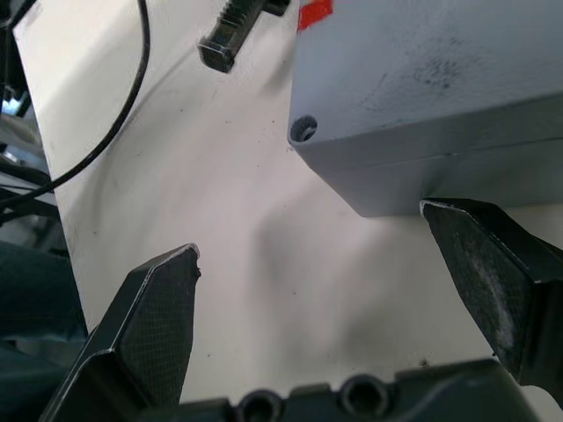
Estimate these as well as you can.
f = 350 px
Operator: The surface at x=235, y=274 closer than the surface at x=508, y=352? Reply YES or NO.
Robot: NO
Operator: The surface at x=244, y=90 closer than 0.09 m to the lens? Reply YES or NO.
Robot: NO
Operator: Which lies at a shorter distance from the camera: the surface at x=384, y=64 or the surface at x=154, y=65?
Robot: The surface at x=384, y=64
